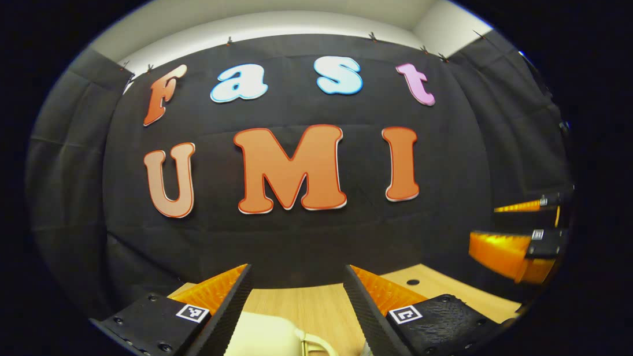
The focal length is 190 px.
Give me the range from the camera to pixel x=435, y=126. In meters, please. Digits only.
=> 0.565
Would you say pixel x=212, y=94 sits under 0.3 meters away from the camera?
=> No
Please determine how far apart pixel x=195, y=214 and pixel x=212, y=94 are. In meters, please. Digits only.
=> 0.453
Estimate the real-world distance between pixel x=326, y=216 and pixel x=435, y=126. In meters, please. Digits only.
=> 0.553
Distance of pixel x=195, y=214 from the lens, in meters? Digits only.
=> 0.485
the depth at pixel x=326, y=216, in meters? Digits only.
=> 0.535
What depth would a depth sensor at the camera report for pixel x=352, y=232, in meters? Digits only.
=> 0.546
